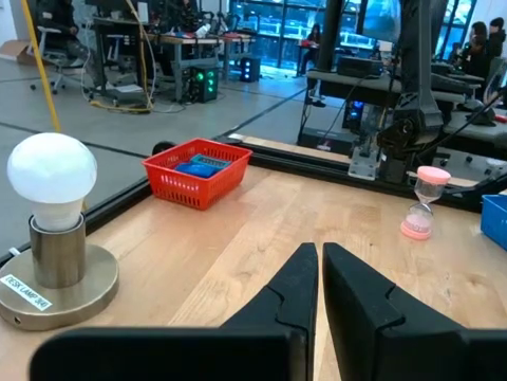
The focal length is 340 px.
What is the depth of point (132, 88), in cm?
385.3
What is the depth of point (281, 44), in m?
4.87
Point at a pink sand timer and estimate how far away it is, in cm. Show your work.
Location: (432, 176)
Edges: (412, 237), (435, 168)
Span in the image = √((435 − 412)² + (237 − 168)²) = 73 px
Physical span ≈ 10.4 cm
Distance = focal length × physical span ÷ span in the image = 340 × 10.4 ÷ 73 = 48.4 cm
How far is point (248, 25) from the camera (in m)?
4.83
